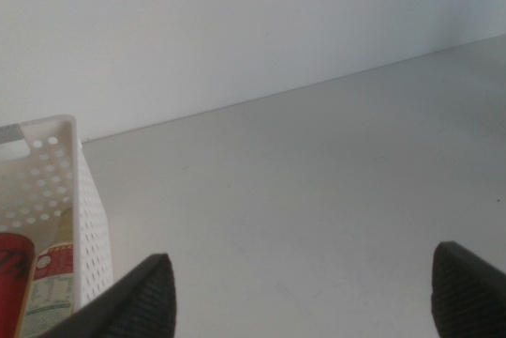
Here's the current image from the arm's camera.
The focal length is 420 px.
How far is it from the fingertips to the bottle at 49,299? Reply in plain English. From the end effector fingertips to the bottle at 49,299 it is 308 mm.
